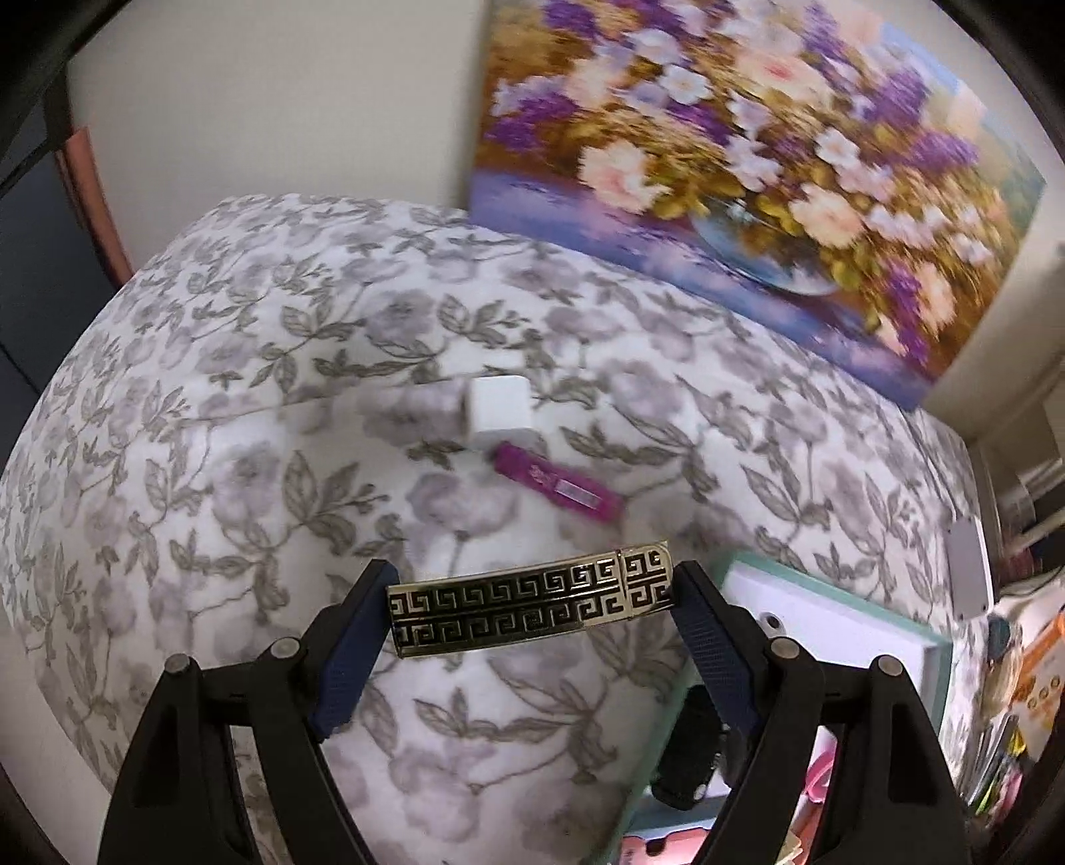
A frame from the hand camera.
Moving the flower painting over to the white cube-shaped block at [497, 400] requires a horizontal shift in the frame to the left.
The way the flower painting must go, vertically in the frame, to land at the white cube-shaped block at [497, 400] is down.
